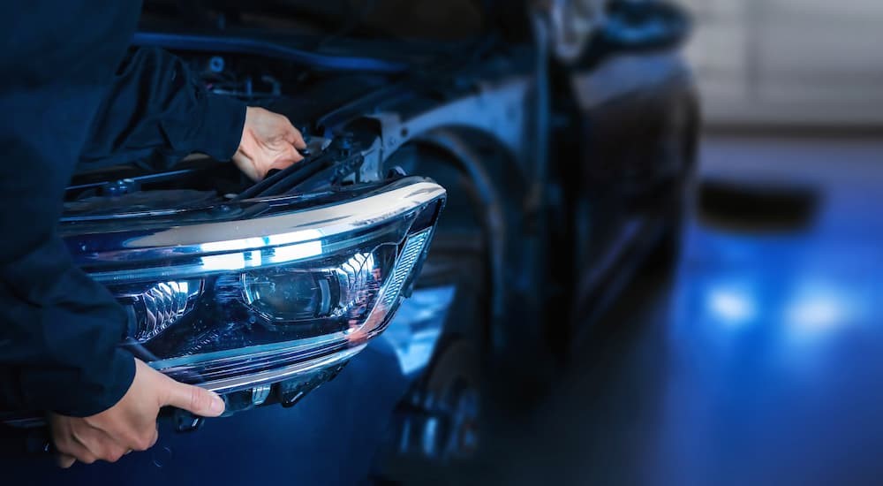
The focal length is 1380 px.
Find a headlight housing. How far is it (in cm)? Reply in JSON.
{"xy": [263, 281], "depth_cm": 189.7}
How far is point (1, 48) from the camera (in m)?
1.65
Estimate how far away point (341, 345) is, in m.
1.97
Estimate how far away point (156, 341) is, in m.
1.87
